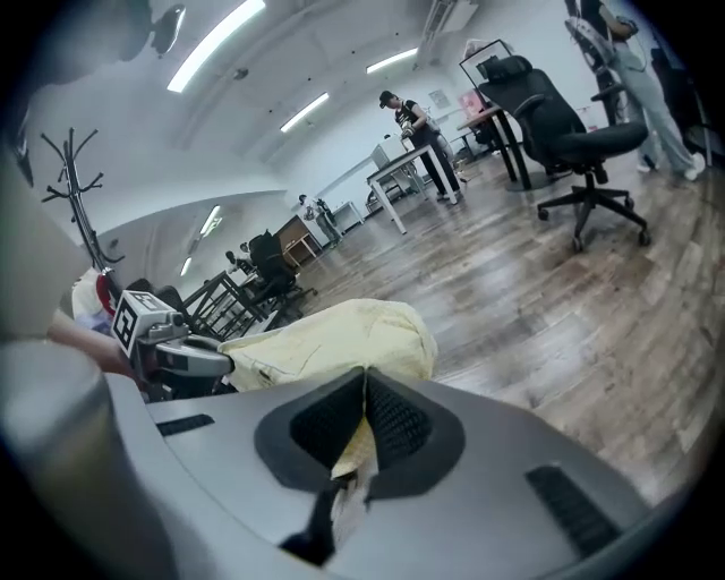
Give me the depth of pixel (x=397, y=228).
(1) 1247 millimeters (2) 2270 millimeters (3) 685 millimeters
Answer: (2)
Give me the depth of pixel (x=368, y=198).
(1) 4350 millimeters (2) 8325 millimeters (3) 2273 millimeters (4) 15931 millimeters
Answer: (1)
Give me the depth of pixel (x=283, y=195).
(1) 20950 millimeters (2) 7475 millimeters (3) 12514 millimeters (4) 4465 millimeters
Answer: (4)
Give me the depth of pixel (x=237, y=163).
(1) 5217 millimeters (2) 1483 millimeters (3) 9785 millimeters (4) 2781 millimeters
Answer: (4)
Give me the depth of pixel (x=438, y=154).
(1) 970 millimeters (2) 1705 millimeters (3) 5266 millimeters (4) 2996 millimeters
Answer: (2)
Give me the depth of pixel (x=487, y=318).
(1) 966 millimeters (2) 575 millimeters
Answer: (2)
